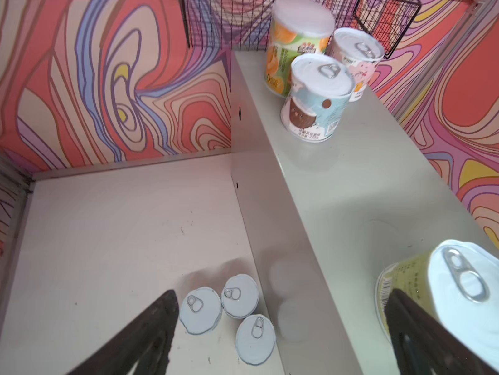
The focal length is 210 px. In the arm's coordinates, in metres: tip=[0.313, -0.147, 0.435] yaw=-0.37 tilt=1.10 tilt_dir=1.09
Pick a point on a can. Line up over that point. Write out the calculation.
Can: pixel (323, 83)
Where the gripper would land: (237, 335)
Offset right in the image ~ 0.052 m
Offset up in the image ~ 0.198 m
Image right, in the arm's axes = (cos(yaw), sin(yaw)) = (cos(-0.37), sin(-0.37)) = (0.932, -0.362)
Image up, in the arm's axes = (-sin(yaw), cos(yaw)) = (0.362, 0.932)
Move = offset right * image right + offset up * image up = 0.052 * (0.932, -0.362) + 0.198 * (0.362, 0.932) = (0.120, 0.166) m
New position = tip + move = (0.313, -0.147) + (0.120, 0.166) = (0.433, 0.019) m
Distance to move = sqrt(0.120**2 + 0.166**2) = 0.205 m
Lined up to begin with (within 0.02 m)? 0.205 >= 0.02, so no
